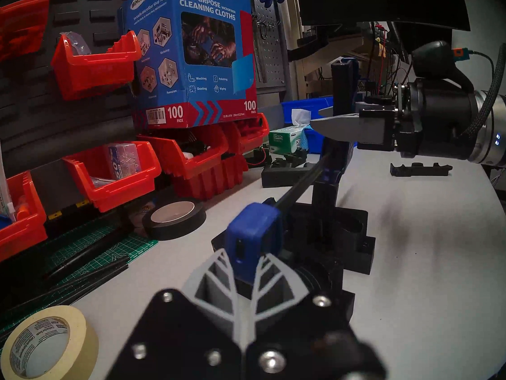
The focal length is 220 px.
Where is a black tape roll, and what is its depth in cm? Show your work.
Position in the image: (171, 219)
Endpoints: (143, 226), (205, 212)
Size in pixels = √((205 - 143)² + (226 - 212)²) = 64 px
Physical size ≈ 10.5 cm
Depth = focal length · physical size / size in pixels = 220 · 10.5 / 64 = 36.1 cm
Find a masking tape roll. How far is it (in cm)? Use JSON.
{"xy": [55, 325], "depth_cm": 18.6}
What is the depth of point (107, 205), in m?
0.275
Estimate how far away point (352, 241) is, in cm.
21.1
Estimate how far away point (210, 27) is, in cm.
30.5
